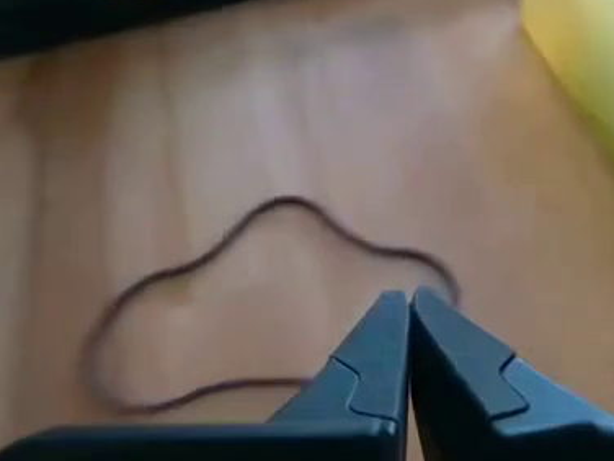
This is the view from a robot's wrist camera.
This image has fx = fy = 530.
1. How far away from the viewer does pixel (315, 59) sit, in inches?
10.4
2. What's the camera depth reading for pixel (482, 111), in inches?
9.1
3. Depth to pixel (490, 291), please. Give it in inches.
7.4
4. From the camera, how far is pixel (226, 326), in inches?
7.9
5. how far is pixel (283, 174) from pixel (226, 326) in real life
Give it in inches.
2.8
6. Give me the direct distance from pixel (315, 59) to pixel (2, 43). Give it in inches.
6.6
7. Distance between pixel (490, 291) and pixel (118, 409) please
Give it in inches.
5.4
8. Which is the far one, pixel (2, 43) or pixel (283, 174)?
pixel (2, 43)
